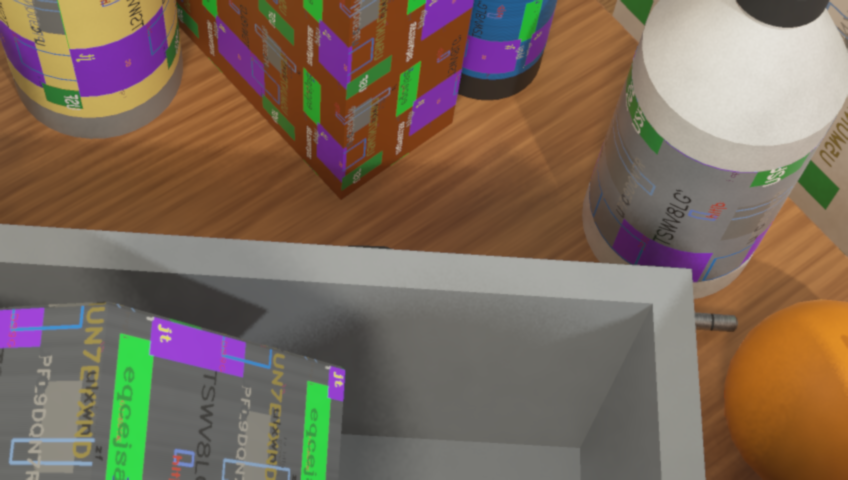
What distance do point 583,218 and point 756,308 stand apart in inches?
2.89

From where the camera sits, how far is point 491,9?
20.29 inches

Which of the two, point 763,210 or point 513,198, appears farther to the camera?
point 513,198

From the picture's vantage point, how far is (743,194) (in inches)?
18.15

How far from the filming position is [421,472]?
0.487 metres

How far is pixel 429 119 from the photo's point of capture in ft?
1.775

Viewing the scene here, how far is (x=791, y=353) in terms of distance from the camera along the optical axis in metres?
0.458

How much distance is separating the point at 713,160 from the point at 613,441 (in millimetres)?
94

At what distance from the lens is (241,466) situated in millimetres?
312

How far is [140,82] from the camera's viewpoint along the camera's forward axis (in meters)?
0.524

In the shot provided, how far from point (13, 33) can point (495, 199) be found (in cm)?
18.8

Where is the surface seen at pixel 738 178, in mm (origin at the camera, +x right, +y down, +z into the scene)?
(101, -20, 452)

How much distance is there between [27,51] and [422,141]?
0.152 m

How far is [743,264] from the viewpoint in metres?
0.525

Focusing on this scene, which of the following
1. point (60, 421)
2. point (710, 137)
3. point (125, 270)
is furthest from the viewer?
point (710, 137)

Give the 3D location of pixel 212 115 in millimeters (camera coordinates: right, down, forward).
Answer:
(-83, -49, 553)

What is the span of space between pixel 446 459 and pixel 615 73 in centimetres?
18.4

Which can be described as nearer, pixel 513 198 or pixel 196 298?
pixel 196 298

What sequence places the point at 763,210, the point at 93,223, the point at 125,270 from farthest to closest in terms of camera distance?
1. the point at 93,223
2. the point at 763,210
3. the point at 125,270

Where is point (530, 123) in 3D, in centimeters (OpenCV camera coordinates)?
(4.3, -4.7, 56.3)

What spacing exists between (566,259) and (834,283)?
104 millimetres

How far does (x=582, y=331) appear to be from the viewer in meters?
0.411

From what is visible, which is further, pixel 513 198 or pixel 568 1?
pixel 568 1
